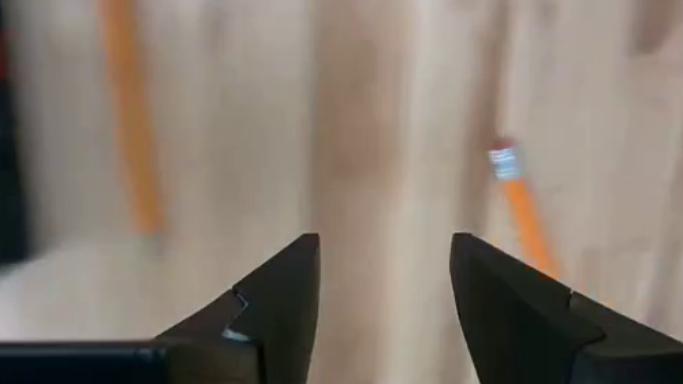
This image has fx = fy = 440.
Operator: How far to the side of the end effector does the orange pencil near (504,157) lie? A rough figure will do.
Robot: right: 6 centimeters
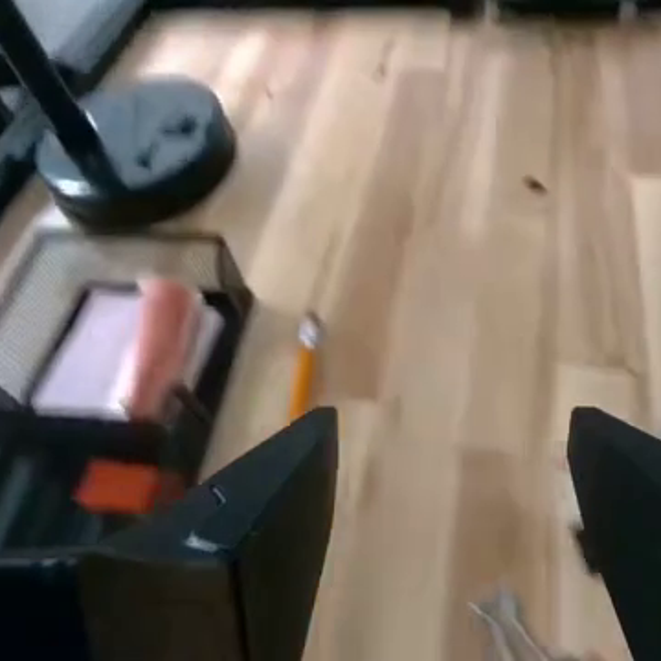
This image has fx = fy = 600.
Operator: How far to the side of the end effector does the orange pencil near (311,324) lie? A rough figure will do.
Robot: left: 7 centimeters
